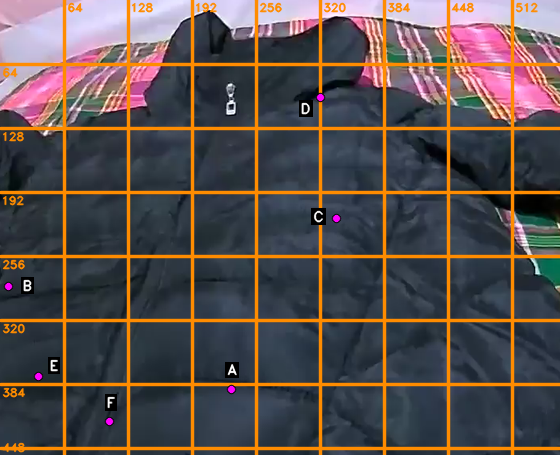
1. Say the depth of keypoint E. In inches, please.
9.8 inches
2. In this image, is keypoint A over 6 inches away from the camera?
yep
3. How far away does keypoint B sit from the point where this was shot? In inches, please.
13.0 inches
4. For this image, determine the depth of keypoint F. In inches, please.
8.5 inches
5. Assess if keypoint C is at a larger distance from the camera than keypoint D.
nope
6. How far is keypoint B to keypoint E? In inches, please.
4.5 inches
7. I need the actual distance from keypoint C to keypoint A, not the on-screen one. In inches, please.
6.2 inches
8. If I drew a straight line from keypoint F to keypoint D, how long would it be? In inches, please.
16.9 inches
